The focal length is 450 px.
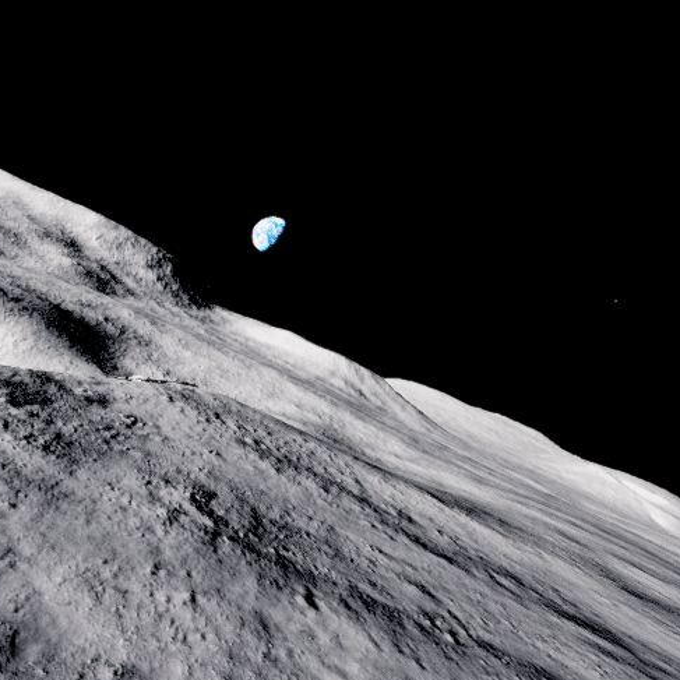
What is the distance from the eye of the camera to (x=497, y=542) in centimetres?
3763

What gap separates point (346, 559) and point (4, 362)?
86.9 meters

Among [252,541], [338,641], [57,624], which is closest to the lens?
[57,624]

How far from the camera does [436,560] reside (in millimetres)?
25113

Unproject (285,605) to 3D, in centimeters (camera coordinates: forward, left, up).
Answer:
(1347, 168, -835)

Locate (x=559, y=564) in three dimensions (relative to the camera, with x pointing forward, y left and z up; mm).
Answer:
(38926, -20176, -20911)

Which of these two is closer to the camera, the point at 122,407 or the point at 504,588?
the point at 504,588

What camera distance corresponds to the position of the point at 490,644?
52.6 feet

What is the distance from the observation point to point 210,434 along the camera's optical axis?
110ft

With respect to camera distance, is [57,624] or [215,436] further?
[215,436]

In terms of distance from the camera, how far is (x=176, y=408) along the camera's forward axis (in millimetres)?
37885

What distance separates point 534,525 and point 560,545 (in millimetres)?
10242

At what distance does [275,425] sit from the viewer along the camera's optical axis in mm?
50285

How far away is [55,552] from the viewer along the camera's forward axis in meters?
11.9

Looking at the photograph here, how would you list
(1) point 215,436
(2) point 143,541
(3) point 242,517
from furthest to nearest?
(1) point 215,436, (3) point 242,517, (2) point 143,541

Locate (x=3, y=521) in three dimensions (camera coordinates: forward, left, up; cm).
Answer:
(1249, 930, -513)

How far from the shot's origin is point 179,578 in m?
12.7

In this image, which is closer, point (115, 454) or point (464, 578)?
point (115, 454)

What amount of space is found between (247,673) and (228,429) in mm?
29188

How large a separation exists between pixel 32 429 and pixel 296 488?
15.0m

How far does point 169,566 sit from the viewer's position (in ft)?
43.4

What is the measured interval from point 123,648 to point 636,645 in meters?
28.1

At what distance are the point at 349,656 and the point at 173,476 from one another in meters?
13.6
